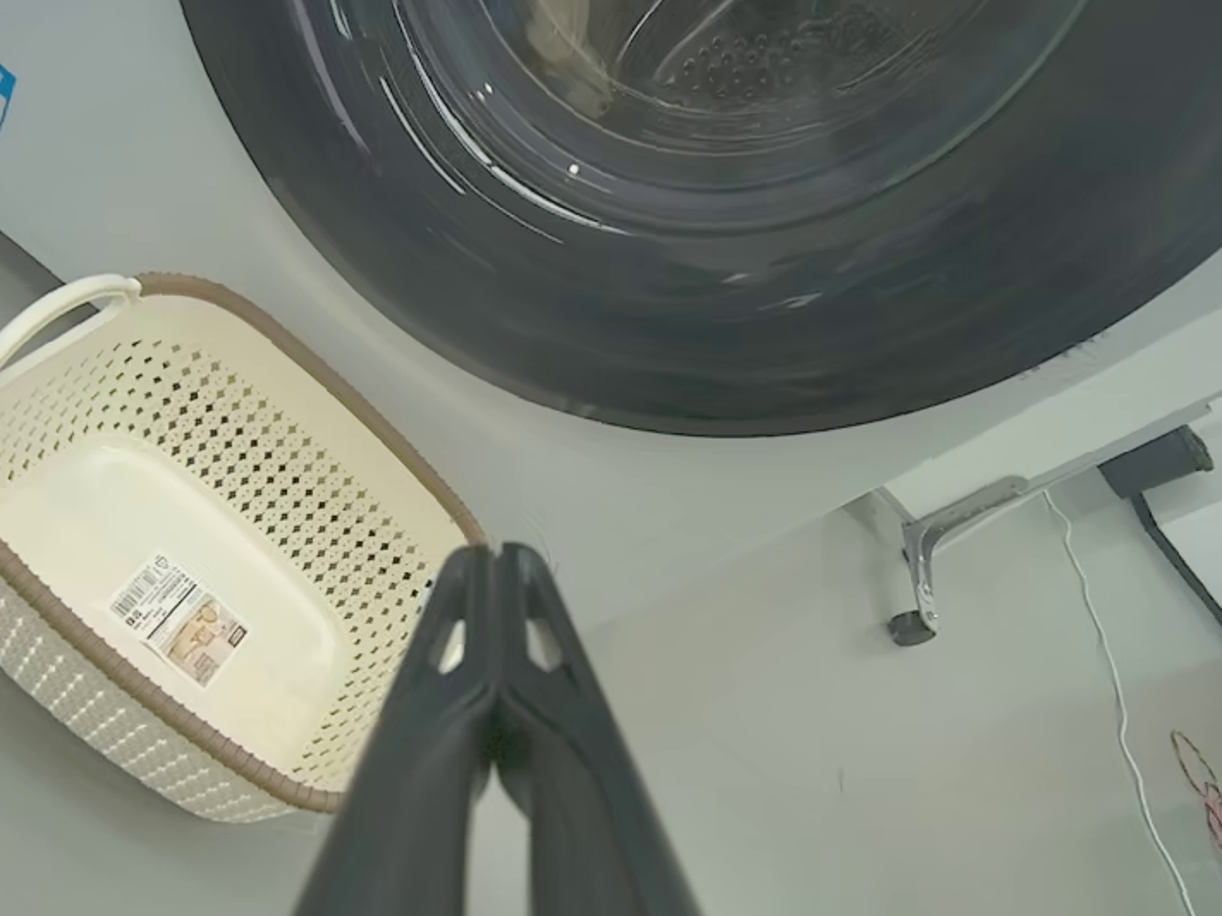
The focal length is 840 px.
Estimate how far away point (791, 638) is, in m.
1.01
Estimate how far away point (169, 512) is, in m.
0.56
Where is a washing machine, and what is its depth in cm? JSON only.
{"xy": [717, 153], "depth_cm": 42.6}
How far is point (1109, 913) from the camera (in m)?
1.22
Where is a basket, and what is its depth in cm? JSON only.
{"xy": [196, 528], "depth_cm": 56.7}
